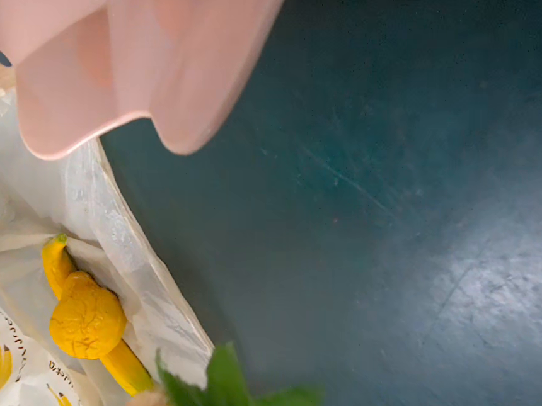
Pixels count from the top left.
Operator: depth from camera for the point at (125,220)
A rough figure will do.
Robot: 26 cm.
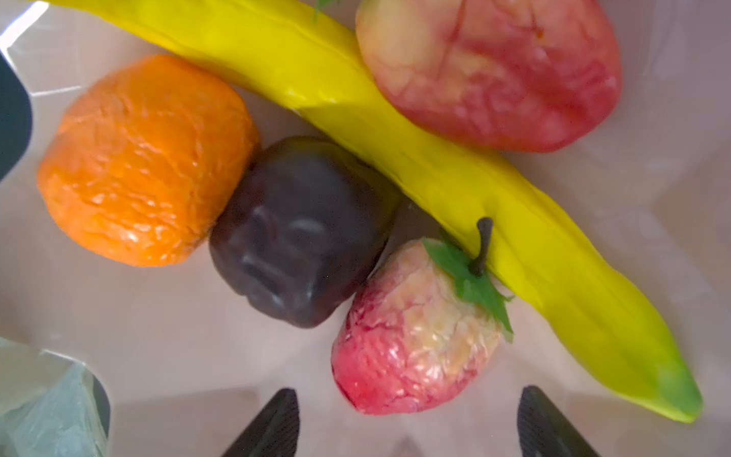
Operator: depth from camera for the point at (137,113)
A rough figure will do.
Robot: 9 cm.
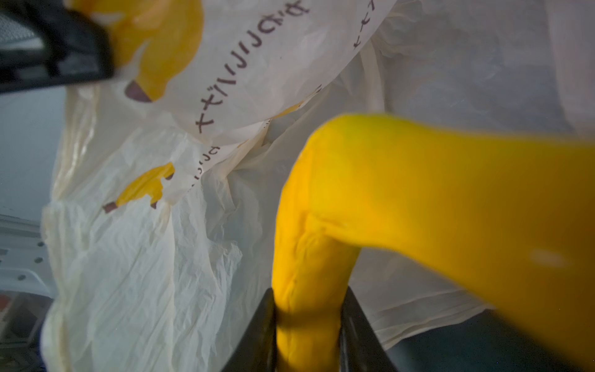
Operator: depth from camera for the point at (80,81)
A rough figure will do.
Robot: 6 cm.
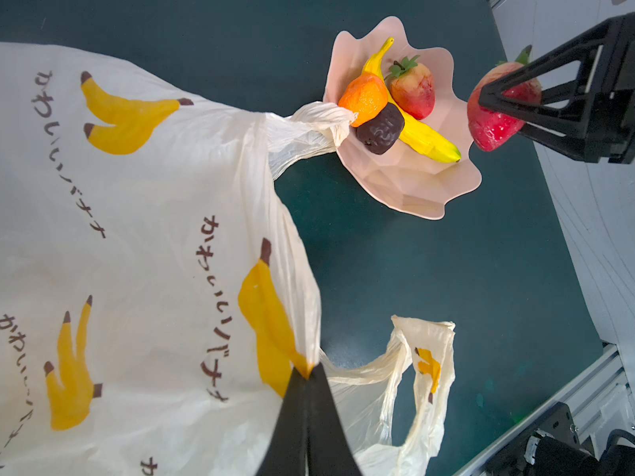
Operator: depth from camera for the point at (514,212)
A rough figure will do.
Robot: 50 cm.
